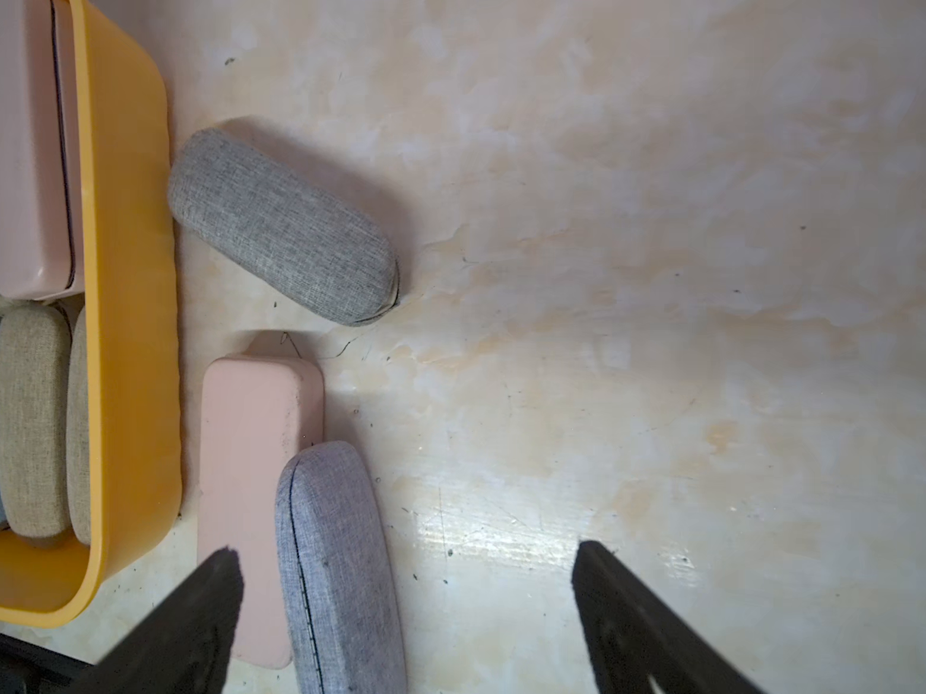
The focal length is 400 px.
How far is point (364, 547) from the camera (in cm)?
20.5
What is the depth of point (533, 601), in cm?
21.3
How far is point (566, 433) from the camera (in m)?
0.21
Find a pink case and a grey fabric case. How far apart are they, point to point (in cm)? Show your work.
Pink case: at (262, 398), depth ≈ 22.9 cm
Grey fabric case: at (273, 223), depth ≈ 21.8 cm
Gap in the image plane ≈ 9.1 cm
Depth gap = 22.9 − 21.8 = 1.1 cm
Straight-line distance = √(gap in the image plane² + depth gap²) = √(9.1² + 1.1²) = 9.2 cm
